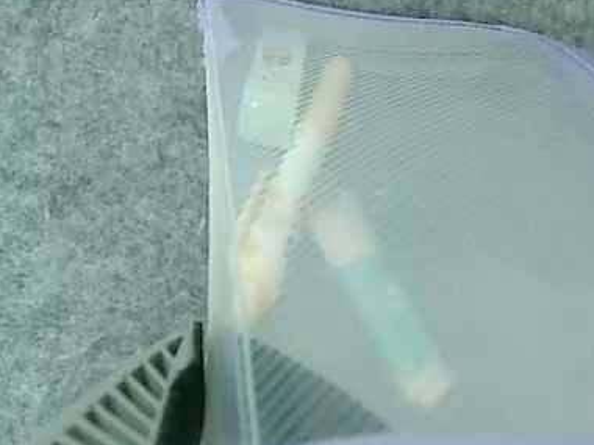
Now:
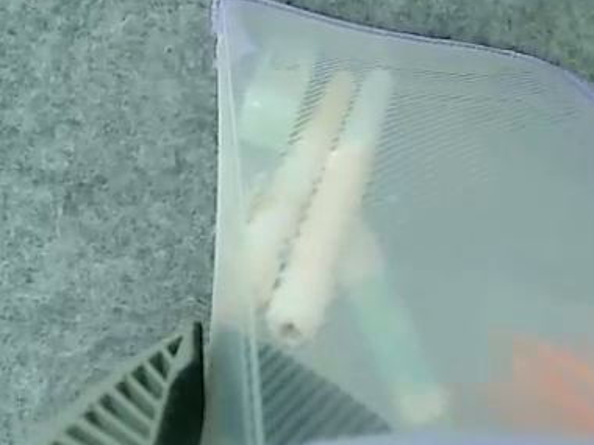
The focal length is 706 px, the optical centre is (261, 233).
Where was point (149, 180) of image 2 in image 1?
[133, 177]
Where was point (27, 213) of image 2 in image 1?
[14, 218]
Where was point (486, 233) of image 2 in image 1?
[469, 205]
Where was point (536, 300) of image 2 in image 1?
[525, 270]
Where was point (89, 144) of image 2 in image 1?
[71, 145]
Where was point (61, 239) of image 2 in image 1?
[50, 243]
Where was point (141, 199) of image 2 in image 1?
[127, 196]
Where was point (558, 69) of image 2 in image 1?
[544, 38]
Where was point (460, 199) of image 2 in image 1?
[440, 172]
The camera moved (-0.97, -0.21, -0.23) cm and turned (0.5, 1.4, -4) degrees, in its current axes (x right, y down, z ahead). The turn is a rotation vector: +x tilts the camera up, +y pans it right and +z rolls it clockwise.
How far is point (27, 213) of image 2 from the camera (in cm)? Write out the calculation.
Match in image 1: (14, 218)
Lens distortion: small
Corrected for the turn = (14, 218) rotated by (-0.5, -1.4, 4) degrees = (-4, 206)
Disparity in x = -4 - 27 = -31 px
Pixels from centre = -4 - 261 = -265 px
Depth = (focal length * move right - pixels from centre * move ahead) / disparity = (706 * (-0.97) - (-265) * (-0.23)) / (-31) = (-684.82 - 60.95) / (-31) = -745.77 / (-31) = 24.1 cm
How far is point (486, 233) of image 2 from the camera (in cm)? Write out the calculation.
Match in image 1: (469, 205)
Lens distortion: small
Corrected for the turn = (469, 205) rotated by (-0.5, -1.4, 4) degrees = (452, 225)
Disparity in x = 452 - 486 = -34 px
Pixels from centre = 452 - 261 = 191 px
Depth = (focal length * move right - pixels from centre * move ahead) / disparity = (706 * (-0.97) - 191 * (-0.23)) / (-34) = (-684.82 - (-43.93)) / (-34) = -640.89 / (-34) = 18.8 cm
